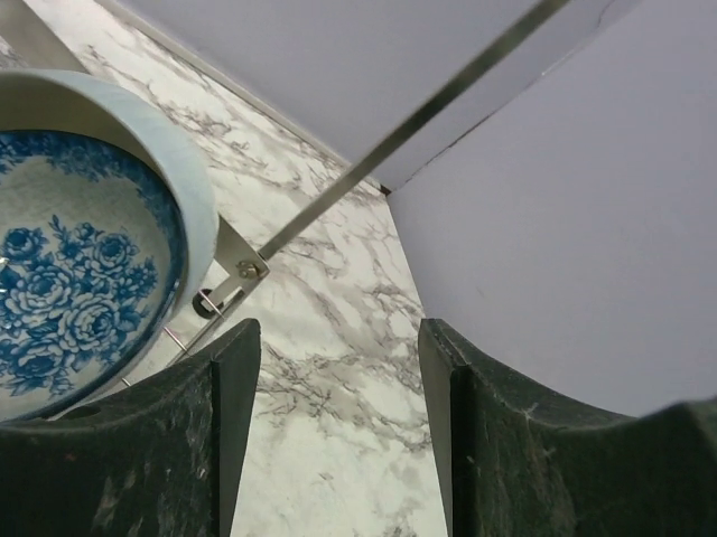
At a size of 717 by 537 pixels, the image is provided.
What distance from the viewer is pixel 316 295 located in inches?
17.79

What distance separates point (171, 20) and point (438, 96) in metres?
0.421

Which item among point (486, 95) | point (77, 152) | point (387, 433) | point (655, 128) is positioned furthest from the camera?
point (486, 95)

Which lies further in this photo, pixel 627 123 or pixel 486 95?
pixel 486 95

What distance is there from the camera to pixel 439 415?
0.117m

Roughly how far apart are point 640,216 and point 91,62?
597 millimetres

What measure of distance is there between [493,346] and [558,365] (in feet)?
0.283

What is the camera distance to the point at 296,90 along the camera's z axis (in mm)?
604

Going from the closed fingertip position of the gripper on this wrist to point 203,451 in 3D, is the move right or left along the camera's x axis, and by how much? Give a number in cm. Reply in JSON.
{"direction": "left", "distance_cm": 2.6}

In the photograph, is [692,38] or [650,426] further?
[692,38]

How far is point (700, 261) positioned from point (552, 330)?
0.560 ft

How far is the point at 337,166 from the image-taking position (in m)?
0.670

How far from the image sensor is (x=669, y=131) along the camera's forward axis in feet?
1.737

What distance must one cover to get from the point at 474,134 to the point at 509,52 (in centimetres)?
53.9

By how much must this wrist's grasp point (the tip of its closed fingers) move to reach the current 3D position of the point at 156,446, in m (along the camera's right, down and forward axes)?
(-0.026, 0.010, -0.080)

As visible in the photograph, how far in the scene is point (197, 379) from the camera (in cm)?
9.1

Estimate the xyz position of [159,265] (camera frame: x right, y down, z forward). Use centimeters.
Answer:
(-8.3, -0.2, 18.2)

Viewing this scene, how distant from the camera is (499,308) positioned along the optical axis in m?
0.600

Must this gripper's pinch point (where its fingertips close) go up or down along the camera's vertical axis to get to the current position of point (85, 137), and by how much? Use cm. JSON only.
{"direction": "up", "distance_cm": 7.1}

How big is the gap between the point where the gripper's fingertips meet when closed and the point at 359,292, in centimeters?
37.0

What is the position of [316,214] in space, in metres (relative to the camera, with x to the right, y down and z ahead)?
(-0.027, -0.034, 0.269)

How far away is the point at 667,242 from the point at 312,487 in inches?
18.16

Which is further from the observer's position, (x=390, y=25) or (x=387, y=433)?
(x=390, y=25)

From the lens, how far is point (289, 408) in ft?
1.134

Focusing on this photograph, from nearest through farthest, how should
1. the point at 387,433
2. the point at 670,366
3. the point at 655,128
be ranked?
the point at 387,433, the point at 670,366, the point at 655,128

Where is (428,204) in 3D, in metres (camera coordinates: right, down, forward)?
(0.114, -0.112, 0.743)

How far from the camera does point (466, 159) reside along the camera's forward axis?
2.356ft
